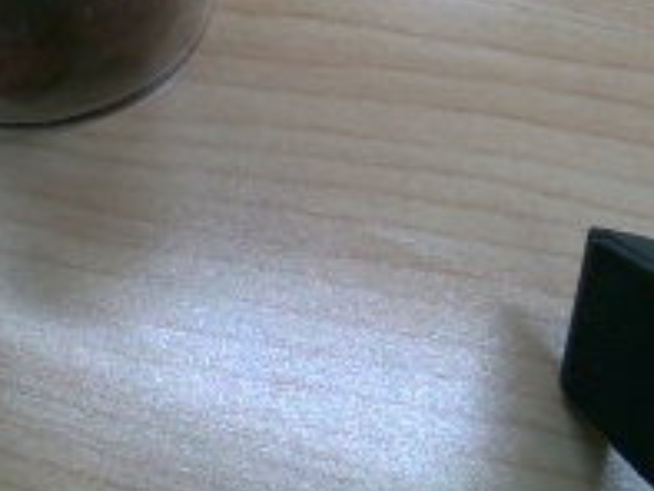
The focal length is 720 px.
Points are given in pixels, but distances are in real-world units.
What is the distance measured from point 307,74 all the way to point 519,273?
47 mm

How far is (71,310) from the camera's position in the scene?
0.100 meters

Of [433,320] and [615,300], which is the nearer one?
[615,300]

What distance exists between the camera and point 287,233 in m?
0.112

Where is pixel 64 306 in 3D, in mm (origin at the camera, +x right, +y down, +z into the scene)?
(-38, 9, 100)

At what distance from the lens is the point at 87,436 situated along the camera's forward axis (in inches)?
3.68

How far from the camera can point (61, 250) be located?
104 mm

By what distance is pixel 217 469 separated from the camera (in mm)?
95

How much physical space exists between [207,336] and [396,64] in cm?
6.0

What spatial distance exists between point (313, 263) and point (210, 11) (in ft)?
0.170

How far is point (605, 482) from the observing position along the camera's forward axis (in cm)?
10.4

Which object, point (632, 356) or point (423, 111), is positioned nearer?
point (632, 356)

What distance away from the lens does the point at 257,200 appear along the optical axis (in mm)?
113

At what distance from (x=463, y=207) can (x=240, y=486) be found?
2.17 inches

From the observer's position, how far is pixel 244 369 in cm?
10.1

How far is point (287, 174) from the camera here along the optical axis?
0.382 feet

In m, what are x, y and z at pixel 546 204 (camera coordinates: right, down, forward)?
(0.033, -0.007, 0.122)

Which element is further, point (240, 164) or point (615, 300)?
point (240, 164)

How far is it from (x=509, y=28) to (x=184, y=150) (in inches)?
2.53

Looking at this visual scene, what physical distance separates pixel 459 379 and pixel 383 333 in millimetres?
12

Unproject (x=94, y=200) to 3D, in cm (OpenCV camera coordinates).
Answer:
(-3.6, -0.7, 10.9)
